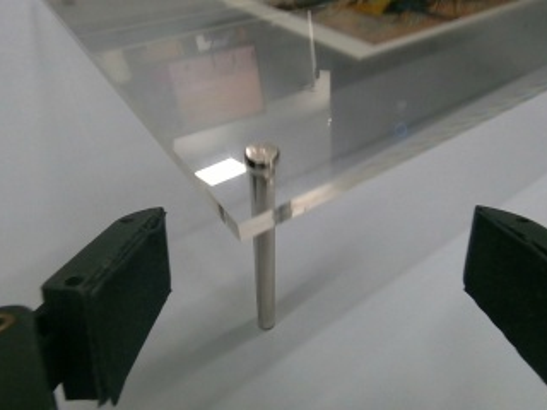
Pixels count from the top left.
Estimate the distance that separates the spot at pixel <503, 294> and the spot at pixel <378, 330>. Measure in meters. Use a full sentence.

The 3D distance between the spot at pixel <503, 294> and the spot at pixel <378, 330> comes to 0.057 meters.

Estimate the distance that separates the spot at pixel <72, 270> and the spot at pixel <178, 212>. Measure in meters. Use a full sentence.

The 3D distance between the spot at pixel <72, 270> and the spot at pixel <178, 212> comes to 0.085 meters.

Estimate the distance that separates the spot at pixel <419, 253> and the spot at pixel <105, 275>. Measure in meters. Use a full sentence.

The 3D distance between the spot at pixel <419, 253> and the spot at pixel <105, 275> comes to 0.124 meters.

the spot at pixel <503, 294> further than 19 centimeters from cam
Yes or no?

No

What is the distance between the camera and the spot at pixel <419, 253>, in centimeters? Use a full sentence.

From where the picture was taken, the spot at pixel <419, 253> is about 15.0 centimeters away.

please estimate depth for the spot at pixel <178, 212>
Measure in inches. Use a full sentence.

The camera is separated from the spot at pixel <178, 212> by 5.8 inches.

